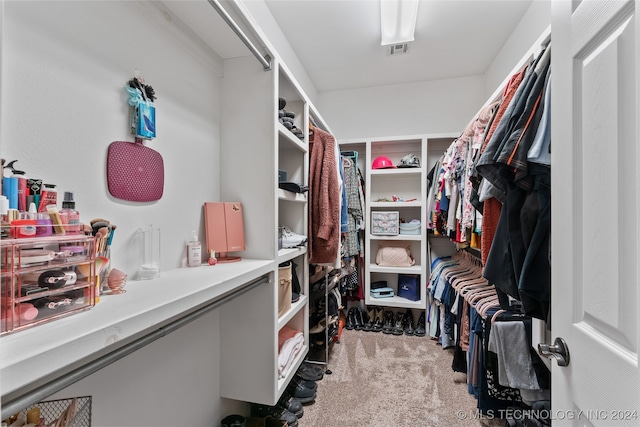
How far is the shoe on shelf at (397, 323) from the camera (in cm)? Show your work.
Opposite edges: (400, 312), (397, 335)
Physical size ≈ 23.8 cm
Size in the image = sqrt((400 - 397)^2 + (335 - 312)^2) = 23 px
Focal length ≈ 280 px
Distance = focal length * physical size / size in the image = 280 * 23.8 / 23 = 289.7 cm
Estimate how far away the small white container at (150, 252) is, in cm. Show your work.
Opposite edges: (149, 225), (148, 279)
Physical size ≈ 19.5 cm
Size in the image = sqrt((149 - 148)^2 + (279 - 225)^2) = 54 px
Distance = focal length * physical size / size in the image = 280 * 19.5 / 54 = 101.1 cm
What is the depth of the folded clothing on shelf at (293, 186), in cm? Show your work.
Opposite edges: (278, 182), (308, 190)
Physical size ≈ 16.9 cm
Size in the image = sqrt((308 - 278)^2 + (190 - 182)^2) = 31 px
Distance = focal length * physical size / size in the image = 280 * 16.9 / 31 = 152.6 cm
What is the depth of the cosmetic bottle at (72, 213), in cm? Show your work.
Opposite edges: (64, 192), (76, 234)
Physical size ≈ 10.9 cm
Size in the image = sqrt((76 - 64)^2 + (234 - 192)^2) = 44 px
Distance = focal length * physical size / size in the image = 280 * 10.9 / 44 = 69.4 cm
